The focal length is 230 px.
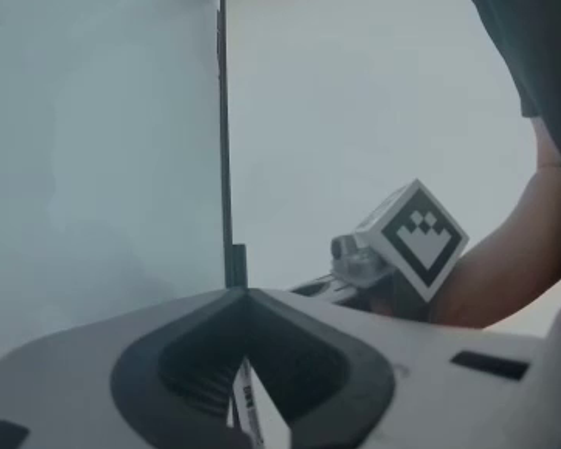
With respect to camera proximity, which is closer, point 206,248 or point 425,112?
point 206,248

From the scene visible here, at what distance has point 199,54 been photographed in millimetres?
235

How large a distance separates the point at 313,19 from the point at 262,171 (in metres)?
0.873

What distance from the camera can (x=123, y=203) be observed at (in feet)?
0.426

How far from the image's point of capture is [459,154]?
2.497 ft

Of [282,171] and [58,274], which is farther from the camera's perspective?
[282,171]

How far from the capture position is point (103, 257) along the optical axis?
114mm

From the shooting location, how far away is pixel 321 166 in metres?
0.852

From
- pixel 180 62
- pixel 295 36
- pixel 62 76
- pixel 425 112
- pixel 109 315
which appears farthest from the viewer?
pixel 295 36

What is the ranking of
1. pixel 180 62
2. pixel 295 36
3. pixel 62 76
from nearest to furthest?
1. pixel 62 76
2. pixel 180 62
3. pixel 295 36

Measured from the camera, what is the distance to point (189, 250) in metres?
0.209

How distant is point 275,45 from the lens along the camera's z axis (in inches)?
37.03

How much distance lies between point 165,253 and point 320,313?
0.135m

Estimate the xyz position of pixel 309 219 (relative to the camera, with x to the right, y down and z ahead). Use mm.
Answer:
(102, -18, 844)

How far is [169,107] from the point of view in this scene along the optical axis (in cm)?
18.0

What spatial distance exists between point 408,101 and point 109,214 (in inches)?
41.05

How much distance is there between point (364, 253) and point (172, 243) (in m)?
0.159

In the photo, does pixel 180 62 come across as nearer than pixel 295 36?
Yes

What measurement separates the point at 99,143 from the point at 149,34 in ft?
0.407

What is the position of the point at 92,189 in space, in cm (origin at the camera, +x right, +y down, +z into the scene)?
(-10.5, -1.5, 10.5)

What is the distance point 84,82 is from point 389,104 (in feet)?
3.272

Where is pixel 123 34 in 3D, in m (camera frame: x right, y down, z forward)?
(-0.116, -0.138, 0.112)

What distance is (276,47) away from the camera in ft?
3.080
